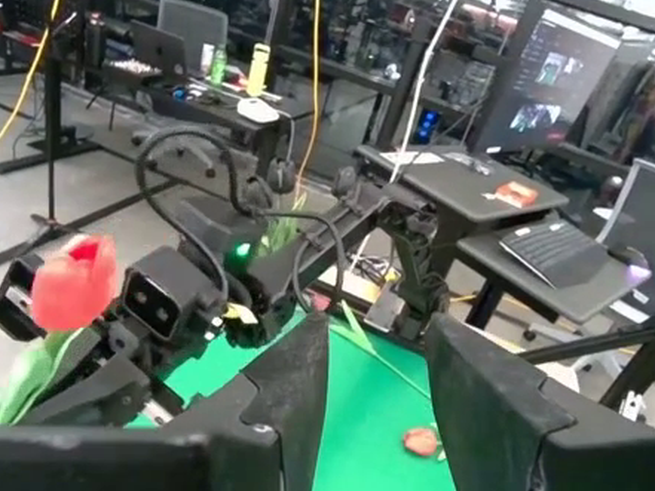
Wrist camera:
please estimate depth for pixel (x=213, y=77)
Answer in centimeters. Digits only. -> 239.6
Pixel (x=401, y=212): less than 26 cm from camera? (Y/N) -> N.
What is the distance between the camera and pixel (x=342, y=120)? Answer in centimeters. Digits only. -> 357.2
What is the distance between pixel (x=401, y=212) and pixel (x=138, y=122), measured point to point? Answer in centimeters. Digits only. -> 362.1
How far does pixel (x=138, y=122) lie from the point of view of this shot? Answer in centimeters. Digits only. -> 373.8
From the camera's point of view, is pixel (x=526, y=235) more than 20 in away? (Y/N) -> Y.
